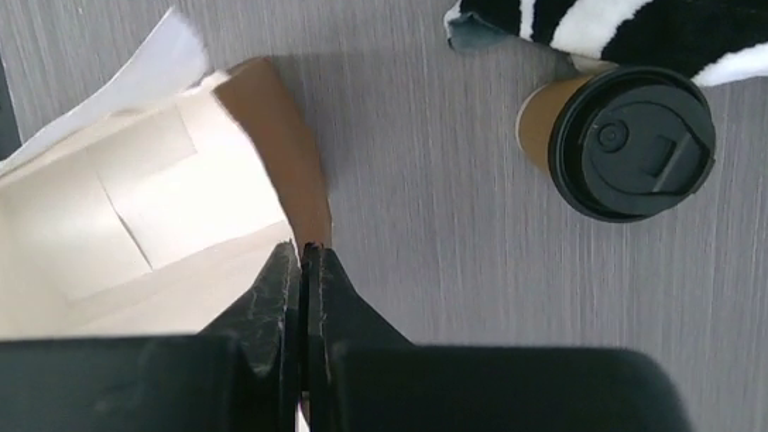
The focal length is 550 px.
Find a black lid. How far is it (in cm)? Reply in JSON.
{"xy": [631, 147], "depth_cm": 29.4}
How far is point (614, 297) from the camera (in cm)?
43.2
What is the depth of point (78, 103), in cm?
37.5
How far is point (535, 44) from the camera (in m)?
0.378
